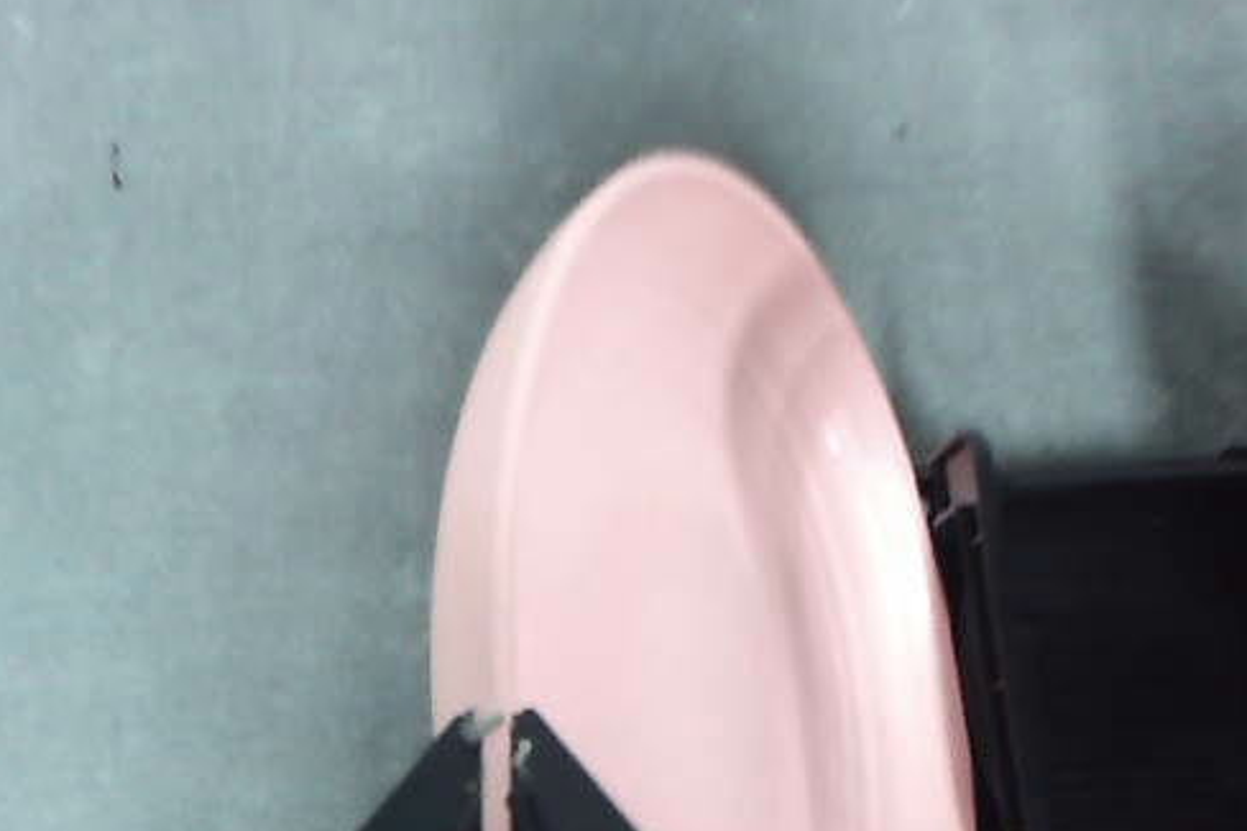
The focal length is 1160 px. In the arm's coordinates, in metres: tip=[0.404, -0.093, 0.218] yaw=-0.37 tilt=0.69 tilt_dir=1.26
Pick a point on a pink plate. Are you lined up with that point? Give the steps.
Pink plate: at (709, 627)
Where the gripper would land, going straight down: (540, 821)
Error right in the image ≈ 0.038 m
Error up in the image ≈ 0.036 m
Image right, in the arm's axes = (cos(yaw), sin(yaw)) = (cos(-0.37), sin(-0.37)) = (0.932, -0.362)
Image up, in the arm's axes = (-sin(yaw), cos(yaw)) = (0.362, 0.932)
Move = error right × image right + error up × image up = 0.038 × (0.932, -0.362) + 0.036 × (0.362, 0.932) = (0.048, 0.020) m
Goal = tip + move = (0.404, -0.093) + (0.048, 0.020) = (0.452, -0.073) m
Length of the move = √(0.048² + 0.020²) = 0.052 m
Lined up (within 0.02 m)? 0.052 ≥ 0.02, so no
